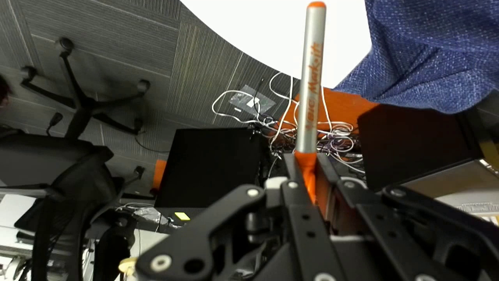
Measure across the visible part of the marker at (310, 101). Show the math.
True span ≈ 1.0 cm
Opposite edges: (299, 101), (318, 102)
Span in the image = √((318 − 299)² + (102 − 101)²) = 19 px
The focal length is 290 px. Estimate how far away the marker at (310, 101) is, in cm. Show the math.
Depth = focal length × true span ÷ span in the image = 290 × 1.0 ÷ 19 = 15.3 cm
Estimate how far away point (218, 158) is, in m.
1.662
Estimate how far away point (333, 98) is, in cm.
140.5
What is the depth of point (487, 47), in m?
0.248
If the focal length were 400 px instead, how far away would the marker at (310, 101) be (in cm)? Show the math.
Depth = focal length × true span ÷ span in the image = 400 × 1.0 ÷ 19 = 21.1 cm
